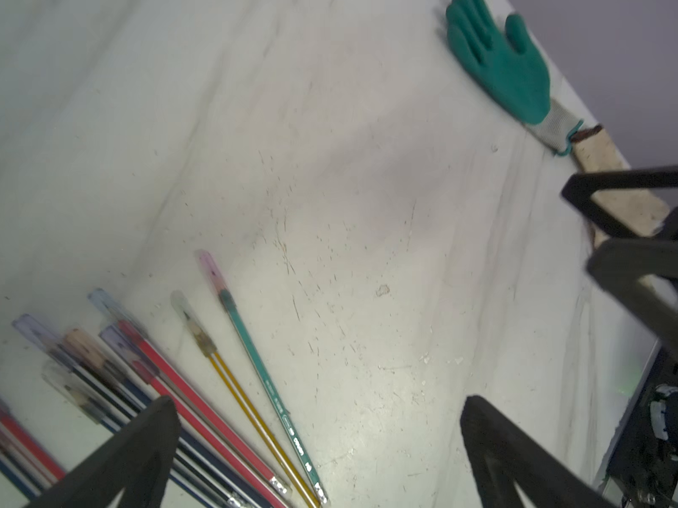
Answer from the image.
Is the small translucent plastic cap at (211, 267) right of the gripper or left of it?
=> left
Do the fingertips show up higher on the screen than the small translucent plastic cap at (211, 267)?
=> no
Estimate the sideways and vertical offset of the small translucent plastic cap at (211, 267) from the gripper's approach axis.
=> left 3.6 in and down 1.0 in
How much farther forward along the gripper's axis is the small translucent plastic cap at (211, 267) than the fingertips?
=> roughly 5.3 in
